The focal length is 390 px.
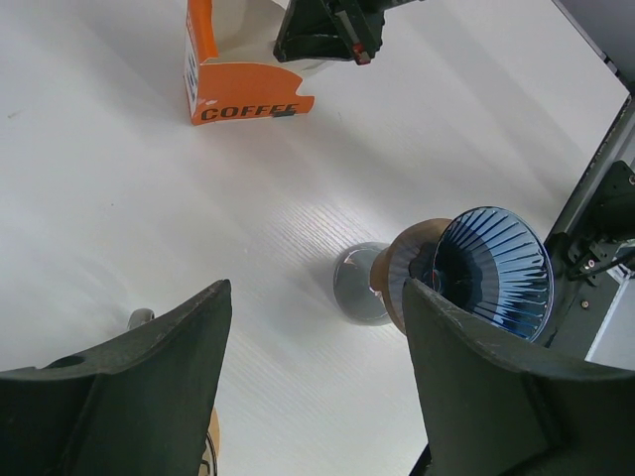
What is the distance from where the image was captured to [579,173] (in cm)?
56.0

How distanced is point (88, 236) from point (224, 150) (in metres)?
0.152

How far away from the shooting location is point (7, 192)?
33.4 cm

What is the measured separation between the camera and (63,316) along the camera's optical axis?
13.15 inches

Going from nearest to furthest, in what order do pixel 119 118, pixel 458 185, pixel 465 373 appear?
pixel 465 373 < pixel 119 118 < pixel 458 185

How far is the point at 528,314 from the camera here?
0.262 m

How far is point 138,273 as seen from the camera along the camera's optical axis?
0.358 meters

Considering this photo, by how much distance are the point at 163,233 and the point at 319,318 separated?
17.8cm

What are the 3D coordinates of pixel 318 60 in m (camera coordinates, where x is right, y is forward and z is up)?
(-0.002, 0.324, 0.151)

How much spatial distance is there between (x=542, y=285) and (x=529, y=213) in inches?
11.56

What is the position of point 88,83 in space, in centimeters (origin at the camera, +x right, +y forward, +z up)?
(-22.2, 36.8, 15.1)

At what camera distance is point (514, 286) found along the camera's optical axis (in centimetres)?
27.6

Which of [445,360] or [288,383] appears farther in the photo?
[288,383]

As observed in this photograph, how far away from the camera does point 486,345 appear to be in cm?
8.3

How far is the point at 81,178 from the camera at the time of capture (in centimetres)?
35.4

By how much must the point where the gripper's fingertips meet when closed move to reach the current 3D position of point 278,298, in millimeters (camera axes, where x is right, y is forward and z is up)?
(-42, 246, -41)

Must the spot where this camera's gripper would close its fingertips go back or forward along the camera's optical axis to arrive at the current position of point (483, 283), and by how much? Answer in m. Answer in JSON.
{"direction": "forward", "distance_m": 0.144}

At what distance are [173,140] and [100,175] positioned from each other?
75mm

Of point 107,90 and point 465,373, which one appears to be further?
point 107,90

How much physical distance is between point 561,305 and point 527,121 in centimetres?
25.7

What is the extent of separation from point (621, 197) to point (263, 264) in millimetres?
495

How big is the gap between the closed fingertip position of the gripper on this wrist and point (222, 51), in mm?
217

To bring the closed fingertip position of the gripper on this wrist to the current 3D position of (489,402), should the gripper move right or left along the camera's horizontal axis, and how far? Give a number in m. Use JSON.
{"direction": "right", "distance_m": 0.034}

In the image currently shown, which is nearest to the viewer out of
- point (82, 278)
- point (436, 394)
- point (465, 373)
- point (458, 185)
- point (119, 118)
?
point (465, 373)

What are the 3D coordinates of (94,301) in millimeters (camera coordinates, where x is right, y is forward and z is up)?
(-202, 343, -54)

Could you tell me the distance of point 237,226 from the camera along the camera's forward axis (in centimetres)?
39.3

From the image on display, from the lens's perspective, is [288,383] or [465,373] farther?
[288,383]
